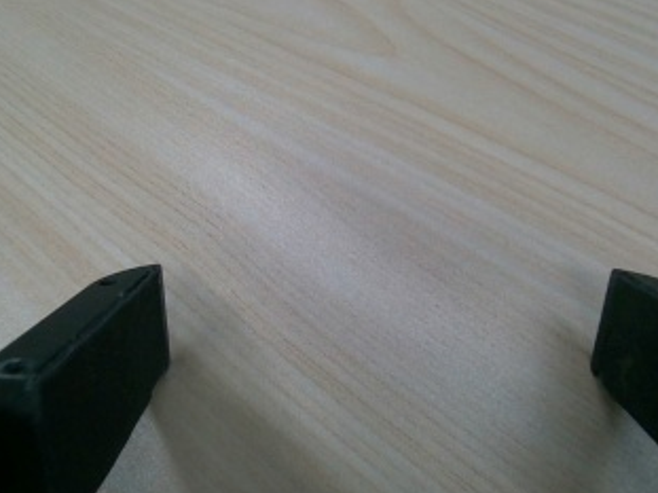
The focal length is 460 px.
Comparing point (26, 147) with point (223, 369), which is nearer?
point (223, 369)

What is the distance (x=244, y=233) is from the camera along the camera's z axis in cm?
11.4

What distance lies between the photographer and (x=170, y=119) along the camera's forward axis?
0.131 m

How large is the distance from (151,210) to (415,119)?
7.6cm

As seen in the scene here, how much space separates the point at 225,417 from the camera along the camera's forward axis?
0.094m

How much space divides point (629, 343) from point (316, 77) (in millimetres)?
107

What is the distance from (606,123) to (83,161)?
0.146m

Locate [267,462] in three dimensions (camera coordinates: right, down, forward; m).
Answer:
(-0.012, 0.042, 0.090)

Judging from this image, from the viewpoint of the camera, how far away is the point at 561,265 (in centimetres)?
10.9

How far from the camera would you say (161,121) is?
0.131 meters

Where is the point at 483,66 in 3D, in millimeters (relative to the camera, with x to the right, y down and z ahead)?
(47, -55, 140)

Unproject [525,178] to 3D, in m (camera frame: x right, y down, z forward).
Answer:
(0.052, -0.018, 0.120)

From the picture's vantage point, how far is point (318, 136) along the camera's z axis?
128 mm

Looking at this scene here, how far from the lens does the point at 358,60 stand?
142 millimetres

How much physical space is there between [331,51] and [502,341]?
10.0 centimetres

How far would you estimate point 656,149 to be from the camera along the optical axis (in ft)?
0.409

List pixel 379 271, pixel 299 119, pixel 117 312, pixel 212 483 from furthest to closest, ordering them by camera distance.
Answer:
1. pixel 299 119
2. pixel 379 271
3. pixel 212 483
4. pixel 117 312

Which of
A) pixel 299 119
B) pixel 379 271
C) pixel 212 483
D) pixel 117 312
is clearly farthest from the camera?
pixel 299 119

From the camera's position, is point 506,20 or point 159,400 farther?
point 506,20

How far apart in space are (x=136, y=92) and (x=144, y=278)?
86 millimetres

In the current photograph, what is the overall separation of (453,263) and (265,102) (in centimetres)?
7.1

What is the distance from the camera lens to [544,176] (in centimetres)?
12.1

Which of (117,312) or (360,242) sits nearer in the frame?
(117,312)
